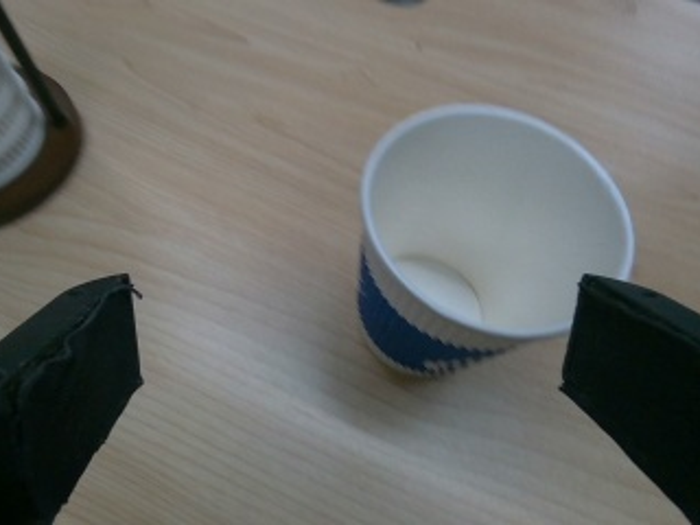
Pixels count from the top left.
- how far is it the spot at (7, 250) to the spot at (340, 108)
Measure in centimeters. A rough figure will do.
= 19
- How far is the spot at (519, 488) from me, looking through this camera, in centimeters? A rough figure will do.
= 19
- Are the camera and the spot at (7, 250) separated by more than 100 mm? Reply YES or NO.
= YES
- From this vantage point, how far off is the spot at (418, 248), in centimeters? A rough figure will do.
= 23
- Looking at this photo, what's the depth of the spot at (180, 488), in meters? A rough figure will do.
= 0.18
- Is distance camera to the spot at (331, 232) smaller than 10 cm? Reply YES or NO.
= NO
